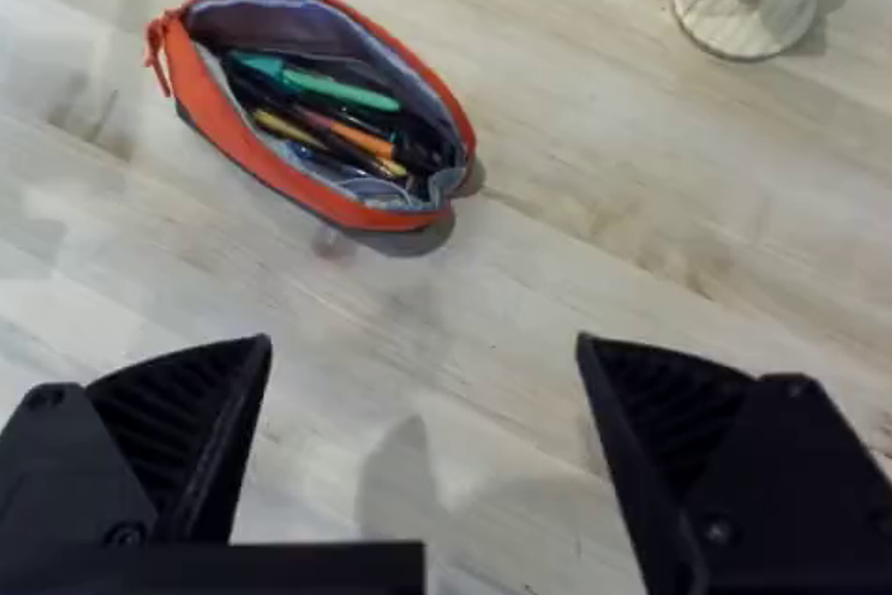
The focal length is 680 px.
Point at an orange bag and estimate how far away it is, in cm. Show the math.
Pixel: (296, 21)
Edges: (180, 9), (454, 192)
Apparent size = √((454 - 180)² + (192 - 9)²) = 329 px
Physical size ≈ 20.5 cm
Depth = focal length · physical size / apparent size = 680 · 20.5 / 329 = 42.4 cm
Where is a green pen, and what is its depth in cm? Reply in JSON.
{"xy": [300, 81], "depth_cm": 47.3}
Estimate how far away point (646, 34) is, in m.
0.502
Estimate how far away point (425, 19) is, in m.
0.515
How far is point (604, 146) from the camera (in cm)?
48.2
